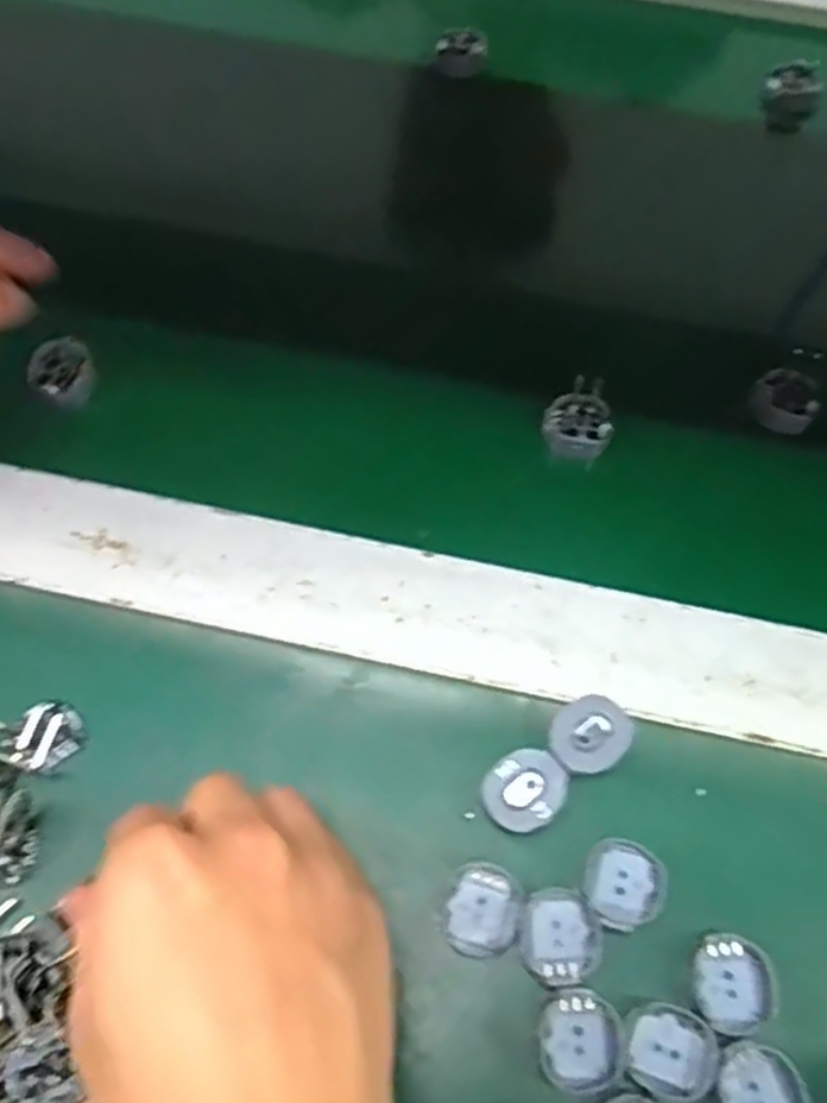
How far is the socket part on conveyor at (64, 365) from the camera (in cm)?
41.0
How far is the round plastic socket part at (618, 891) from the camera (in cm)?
30.7
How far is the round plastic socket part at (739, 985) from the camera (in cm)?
29.4
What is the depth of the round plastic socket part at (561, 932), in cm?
29.6
